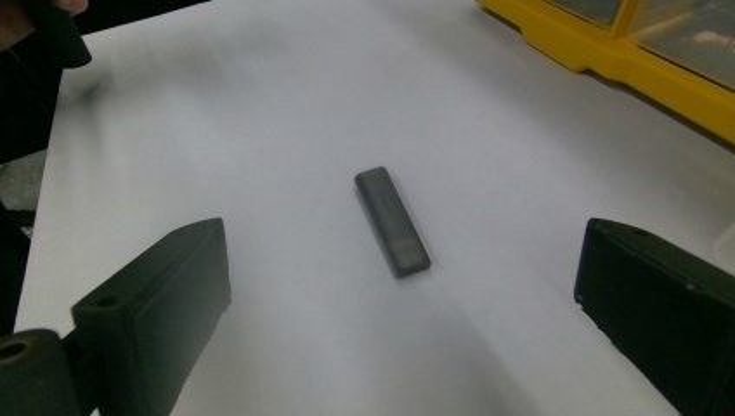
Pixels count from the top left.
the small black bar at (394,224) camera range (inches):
7.0
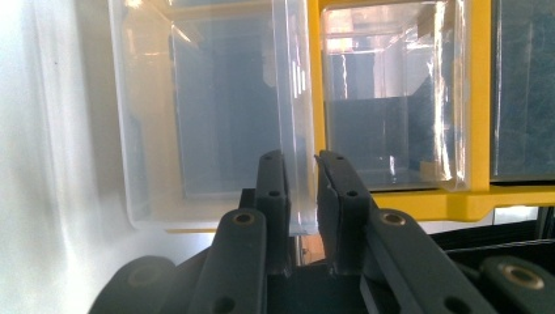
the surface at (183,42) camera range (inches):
6.5
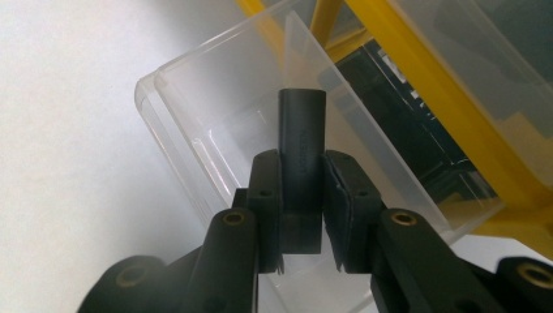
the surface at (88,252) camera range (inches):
7.7
